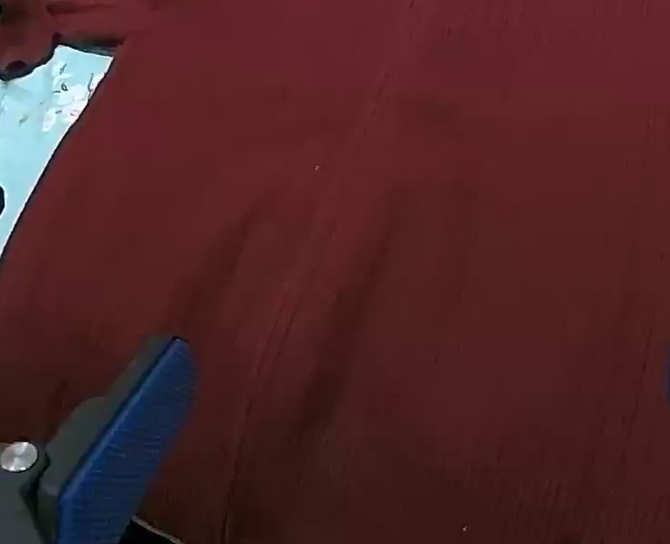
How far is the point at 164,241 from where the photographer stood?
305mm

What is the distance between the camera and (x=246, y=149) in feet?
1.05

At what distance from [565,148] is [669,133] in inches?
2.15

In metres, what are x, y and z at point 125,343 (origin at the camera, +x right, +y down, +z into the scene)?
(-0.111, 0.040, 0.280)

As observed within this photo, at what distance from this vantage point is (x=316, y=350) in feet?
0.80

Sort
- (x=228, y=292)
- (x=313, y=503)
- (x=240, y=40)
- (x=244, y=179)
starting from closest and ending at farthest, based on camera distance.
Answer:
(x=313, y=503), (x=228, y=292), (x=244, y=179), (x=240, y=40)

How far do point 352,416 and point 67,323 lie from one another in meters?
0.18

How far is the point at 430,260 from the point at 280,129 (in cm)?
13.0

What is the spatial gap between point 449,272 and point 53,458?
0.19 meters

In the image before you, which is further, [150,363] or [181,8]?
[181,8]

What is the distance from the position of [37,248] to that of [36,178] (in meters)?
0.07

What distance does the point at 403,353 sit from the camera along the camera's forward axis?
0.23m

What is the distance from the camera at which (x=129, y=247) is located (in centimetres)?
31.0

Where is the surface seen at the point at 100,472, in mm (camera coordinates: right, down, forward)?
(-39, 34, 82)

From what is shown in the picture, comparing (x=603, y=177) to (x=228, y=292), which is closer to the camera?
(x=603, y=177)

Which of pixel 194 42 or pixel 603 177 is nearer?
pixel 603 177

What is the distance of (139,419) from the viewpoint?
97 millimetres

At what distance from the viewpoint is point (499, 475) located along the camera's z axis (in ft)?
0.63

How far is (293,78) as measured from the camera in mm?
341

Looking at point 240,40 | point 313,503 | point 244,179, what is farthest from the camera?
point 240,40

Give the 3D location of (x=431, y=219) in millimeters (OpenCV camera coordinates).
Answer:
(46, -25, 261)

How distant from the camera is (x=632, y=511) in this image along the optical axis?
163mm

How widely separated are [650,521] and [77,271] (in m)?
0.31
